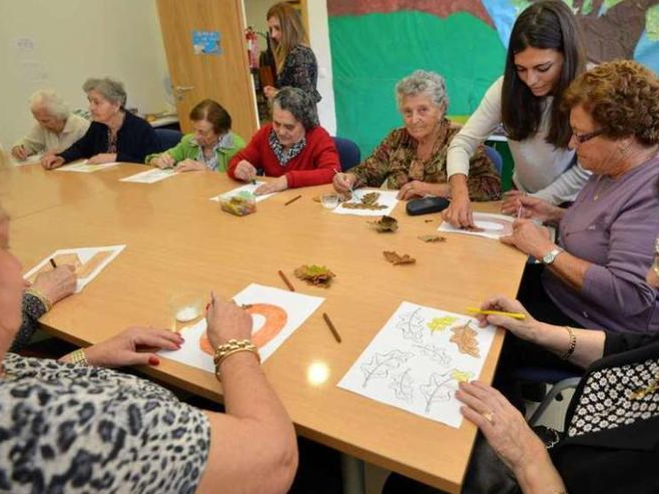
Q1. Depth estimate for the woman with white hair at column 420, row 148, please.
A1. Estimated at 1.899 m.

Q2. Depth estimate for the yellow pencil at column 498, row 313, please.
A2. Estimated at 0.947 m.

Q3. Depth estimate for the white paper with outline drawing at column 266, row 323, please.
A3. Estimated at 0.982 m.

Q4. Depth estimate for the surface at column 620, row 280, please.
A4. Estimated at 1.085 m.

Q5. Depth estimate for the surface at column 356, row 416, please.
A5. Estimated at 0.771 m.

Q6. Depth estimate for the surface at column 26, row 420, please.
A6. Estimated at 0.524 m.

